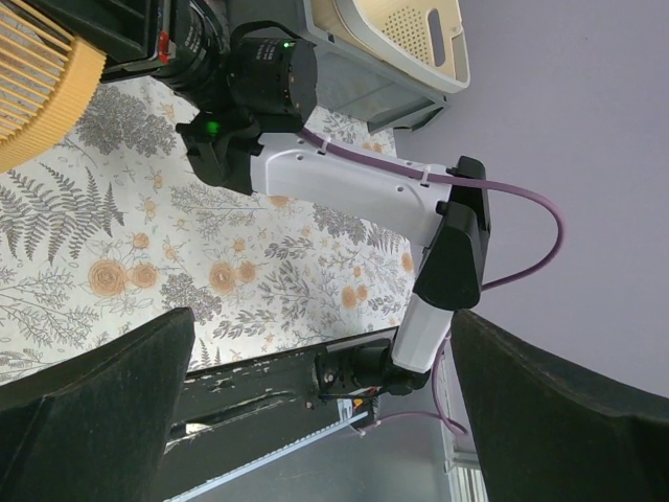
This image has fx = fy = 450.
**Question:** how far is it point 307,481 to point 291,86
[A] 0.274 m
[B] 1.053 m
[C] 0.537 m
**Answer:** C

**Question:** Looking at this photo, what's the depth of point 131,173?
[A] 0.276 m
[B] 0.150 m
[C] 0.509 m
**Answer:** C

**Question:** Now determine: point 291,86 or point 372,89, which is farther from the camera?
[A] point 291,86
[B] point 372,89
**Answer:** B

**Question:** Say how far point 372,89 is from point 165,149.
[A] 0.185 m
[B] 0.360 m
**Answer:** B

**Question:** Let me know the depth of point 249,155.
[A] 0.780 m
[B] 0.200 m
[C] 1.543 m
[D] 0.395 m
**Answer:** D

